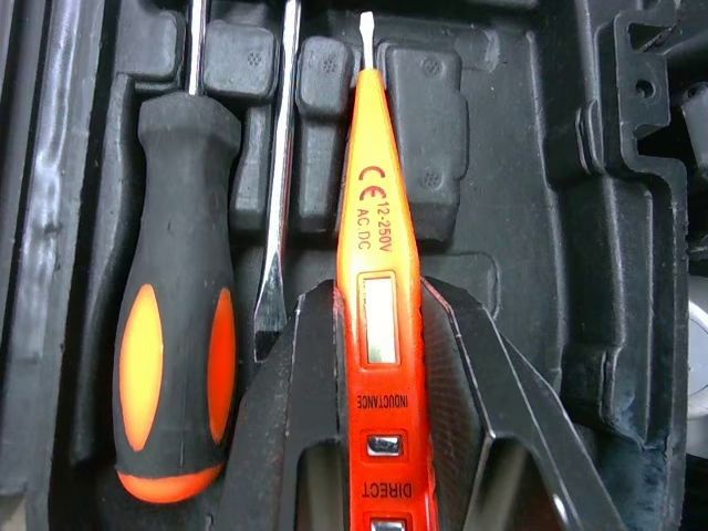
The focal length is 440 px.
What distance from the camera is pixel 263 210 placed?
0.101 m

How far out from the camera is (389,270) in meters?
0.090

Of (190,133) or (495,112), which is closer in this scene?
(190,133)

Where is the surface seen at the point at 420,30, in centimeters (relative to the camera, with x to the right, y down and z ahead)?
(1.9, -6.9, 12.7)

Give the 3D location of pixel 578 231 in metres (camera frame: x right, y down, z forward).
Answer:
(0.061, -0.009, 0.118)

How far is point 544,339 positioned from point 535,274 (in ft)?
0.058

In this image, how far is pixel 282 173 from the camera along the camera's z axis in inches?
4.04

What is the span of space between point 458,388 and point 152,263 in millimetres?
62

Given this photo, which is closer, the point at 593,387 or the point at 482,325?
the point at 482,325

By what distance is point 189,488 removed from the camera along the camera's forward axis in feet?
0.261

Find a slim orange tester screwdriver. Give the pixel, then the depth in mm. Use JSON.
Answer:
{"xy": [375, 211], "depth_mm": 94}

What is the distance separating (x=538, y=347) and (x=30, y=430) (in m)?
0.118

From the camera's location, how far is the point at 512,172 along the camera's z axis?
12.4 centimetres

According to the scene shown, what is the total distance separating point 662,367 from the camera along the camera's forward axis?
0.336 feet

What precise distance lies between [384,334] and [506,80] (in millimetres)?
89

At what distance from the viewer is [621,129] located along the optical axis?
106mm

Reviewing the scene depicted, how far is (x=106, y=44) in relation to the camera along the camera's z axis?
3.76 inches
